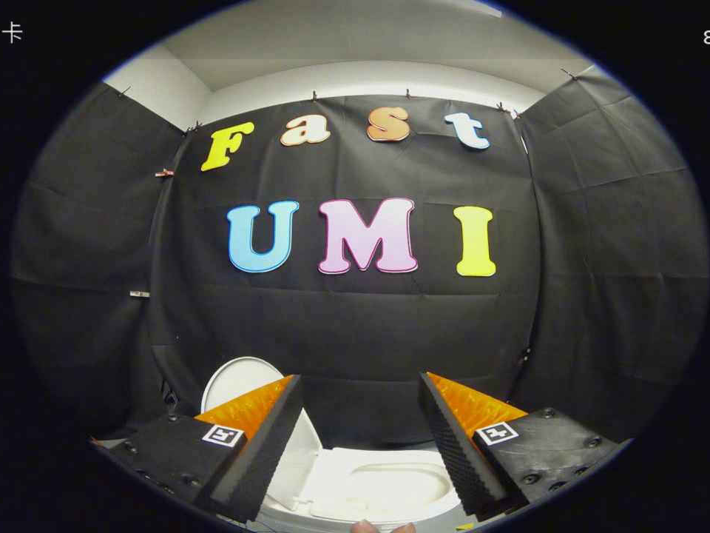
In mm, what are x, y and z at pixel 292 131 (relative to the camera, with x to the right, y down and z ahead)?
(-312, -761, 988)

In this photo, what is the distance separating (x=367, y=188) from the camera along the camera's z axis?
0.897 m

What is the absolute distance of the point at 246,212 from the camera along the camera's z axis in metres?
0.923

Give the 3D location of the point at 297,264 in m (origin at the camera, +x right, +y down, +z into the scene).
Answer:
(-0.209, -0.009, 0.865)

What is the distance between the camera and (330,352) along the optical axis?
806mm

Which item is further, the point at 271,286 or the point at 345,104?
the point at 345,104

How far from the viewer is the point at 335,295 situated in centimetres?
83.5

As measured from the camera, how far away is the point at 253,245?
89.6 centimetres

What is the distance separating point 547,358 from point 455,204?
80.7 cm

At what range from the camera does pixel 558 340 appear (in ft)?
2.108

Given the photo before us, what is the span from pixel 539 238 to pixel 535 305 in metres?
0.313

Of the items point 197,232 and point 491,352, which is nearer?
point 491,352

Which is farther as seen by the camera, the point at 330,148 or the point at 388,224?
the point at 330,148

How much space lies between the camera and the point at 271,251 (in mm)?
883

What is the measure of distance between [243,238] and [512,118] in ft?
4.879

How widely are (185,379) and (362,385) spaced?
2.844 feet

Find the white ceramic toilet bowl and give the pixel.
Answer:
(394, 485)

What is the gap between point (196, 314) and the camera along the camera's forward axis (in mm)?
874
